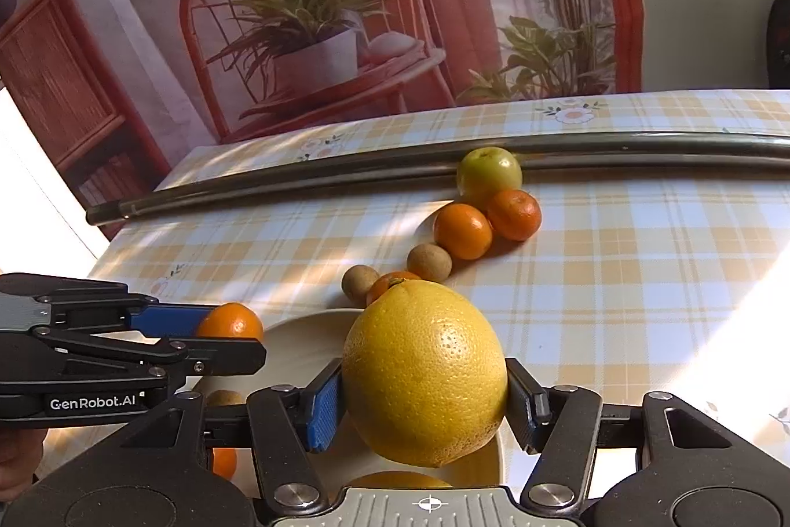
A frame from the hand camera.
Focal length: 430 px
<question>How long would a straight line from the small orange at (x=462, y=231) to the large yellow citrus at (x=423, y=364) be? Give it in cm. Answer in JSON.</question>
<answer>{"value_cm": 17.0}</answer>
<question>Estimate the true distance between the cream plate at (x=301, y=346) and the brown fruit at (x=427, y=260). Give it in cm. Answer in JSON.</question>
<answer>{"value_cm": 9.4}</answer>
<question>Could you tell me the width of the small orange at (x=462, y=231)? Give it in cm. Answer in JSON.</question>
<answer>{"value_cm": 4.0}</answer>
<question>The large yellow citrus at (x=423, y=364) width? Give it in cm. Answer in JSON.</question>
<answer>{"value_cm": 4.8}</answer>
